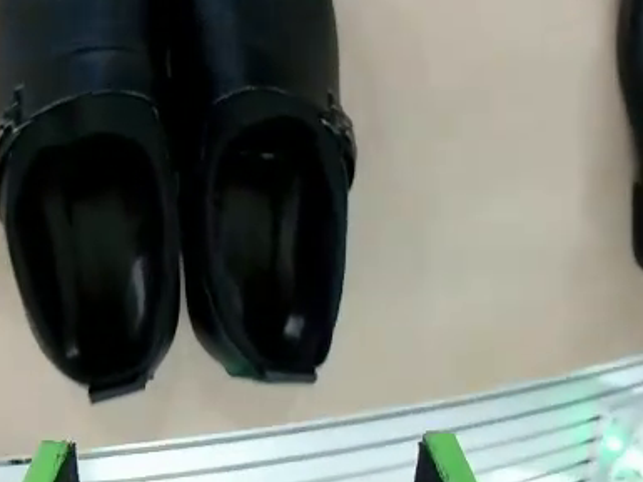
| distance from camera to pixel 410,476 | 57.7cm. |
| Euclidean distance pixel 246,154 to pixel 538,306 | 26.6cm. |
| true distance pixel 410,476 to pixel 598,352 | 24.1cm. |
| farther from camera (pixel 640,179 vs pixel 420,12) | Pixel 640,179. |
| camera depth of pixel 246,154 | 23.1cm. |
